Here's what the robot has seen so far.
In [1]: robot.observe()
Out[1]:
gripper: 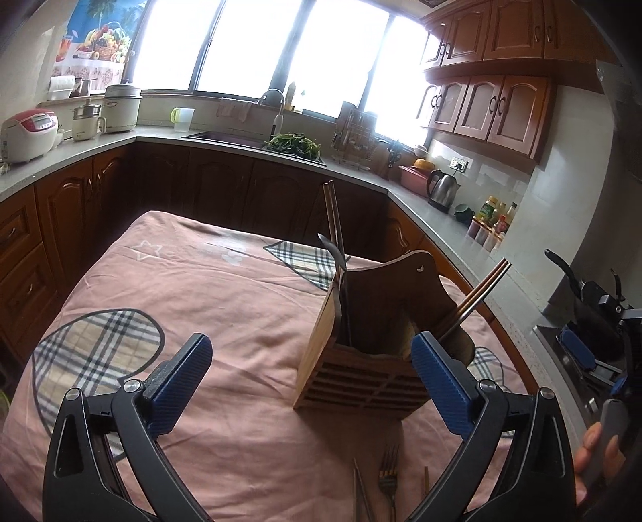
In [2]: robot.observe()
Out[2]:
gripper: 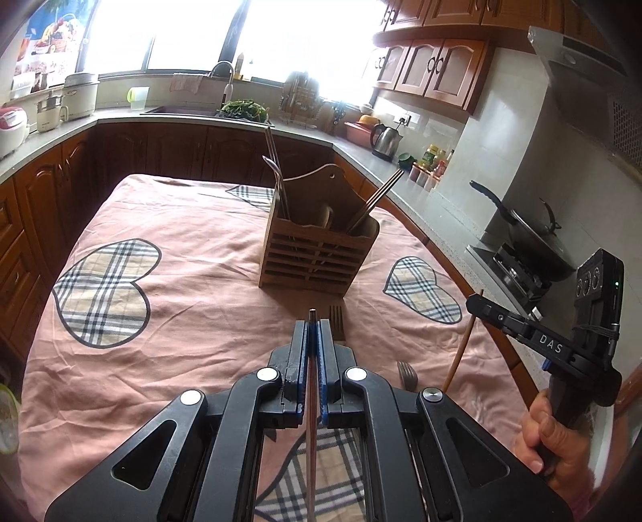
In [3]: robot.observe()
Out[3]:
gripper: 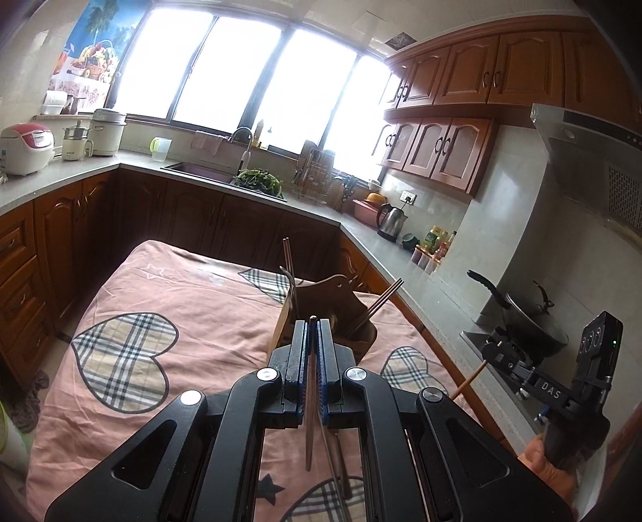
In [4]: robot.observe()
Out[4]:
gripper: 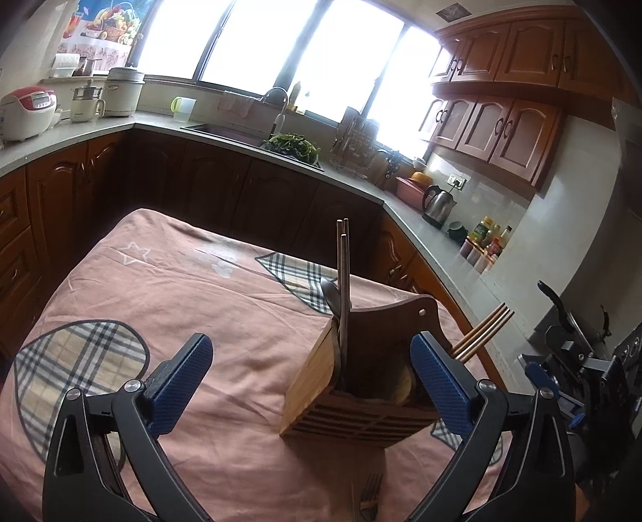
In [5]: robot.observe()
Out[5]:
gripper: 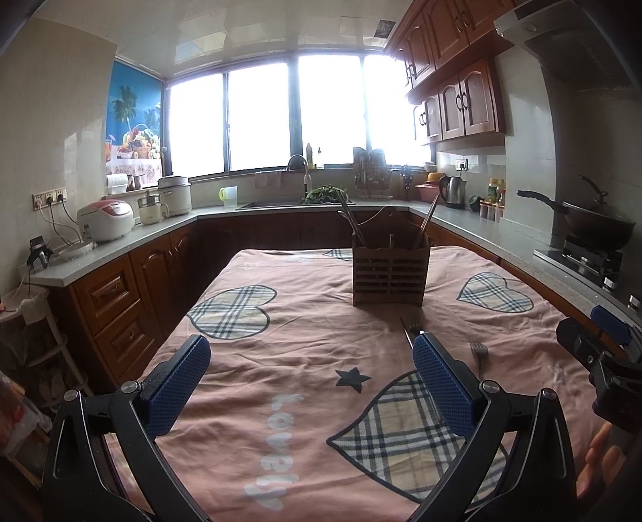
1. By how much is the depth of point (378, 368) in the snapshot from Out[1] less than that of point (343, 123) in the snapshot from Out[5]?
1819 mm.
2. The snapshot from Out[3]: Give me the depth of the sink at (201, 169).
~1592 mm.
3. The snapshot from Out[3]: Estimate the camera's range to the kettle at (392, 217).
~1594 mm.
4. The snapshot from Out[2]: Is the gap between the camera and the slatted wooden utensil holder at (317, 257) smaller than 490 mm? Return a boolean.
True
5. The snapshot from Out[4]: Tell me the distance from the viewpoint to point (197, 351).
~93 mm.
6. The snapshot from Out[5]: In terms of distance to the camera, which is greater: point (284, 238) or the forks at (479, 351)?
Point (284, 238).
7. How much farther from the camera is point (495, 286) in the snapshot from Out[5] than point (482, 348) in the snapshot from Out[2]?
74 mm.
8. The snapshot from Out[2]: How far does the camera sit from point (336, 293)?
~403 mm.
